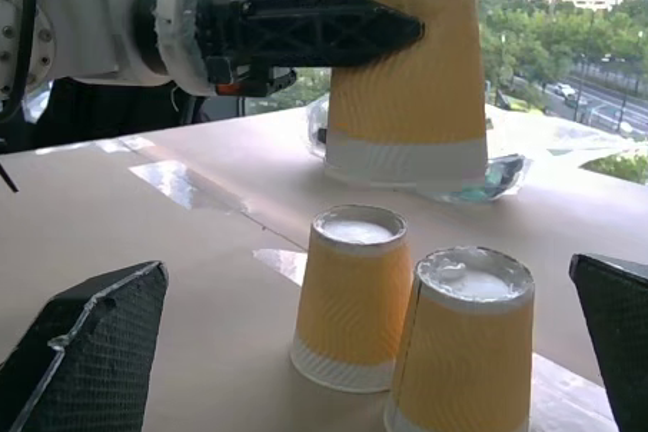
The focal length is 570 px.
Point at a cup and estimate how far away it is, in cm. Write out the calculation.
Position in the image: (358, 268)
Edges: (338, 390), (368, 206)
Size in pixels = √((368 − 338)² + (390 − 206)²) = 186 px
Actual size ≈ 10.2 cm
Distance = focal length × actual size / size in pixels = 570 × 10.2 / 186 = 31.3 cm
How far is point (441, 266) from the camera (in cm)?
26.7
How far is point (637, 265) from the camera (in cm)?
9.1
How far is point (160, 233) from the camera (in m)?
0.485
